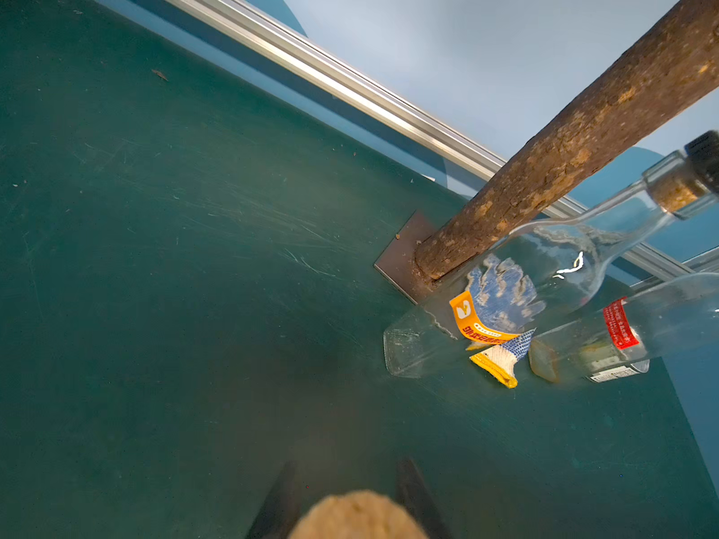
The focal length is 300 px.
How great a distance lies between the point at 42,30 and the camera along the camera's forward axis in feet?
1.100

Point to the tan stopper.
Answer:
(356,513)

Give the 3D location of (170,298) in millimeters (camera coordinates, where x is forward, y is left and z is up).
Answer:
(260, 169, -25)

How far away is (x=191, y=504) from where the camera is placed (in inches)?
7.89

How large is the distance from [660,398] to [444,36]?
64.4 centimetres

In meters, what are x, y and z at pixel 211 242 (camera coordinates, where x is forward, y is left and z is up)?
(0.302, 0.151, 0.024)

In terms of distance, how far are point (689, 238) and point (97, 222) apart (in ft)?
2.944

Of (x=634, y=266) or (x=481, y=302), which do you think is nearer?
(x=481, y=302)

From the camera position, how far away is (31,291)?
220 mm

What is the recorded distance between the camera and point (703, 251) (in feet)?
1.976

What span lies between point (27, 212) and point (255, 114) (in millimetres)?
266

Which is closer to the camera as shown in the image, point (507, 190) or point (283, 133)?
point (507, 190)

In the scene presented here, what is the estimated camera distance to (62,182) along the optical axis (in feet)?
0.879

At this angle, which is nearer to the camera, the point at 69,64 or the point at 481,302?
the point at 481,302

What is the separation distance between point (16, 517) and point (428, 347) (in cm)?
30.1

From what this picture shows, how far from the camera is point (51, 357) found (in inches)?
8.11

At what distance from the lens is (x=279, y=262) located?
12.81 inches

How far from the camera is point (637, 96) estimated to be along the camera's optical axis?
8.57 inches
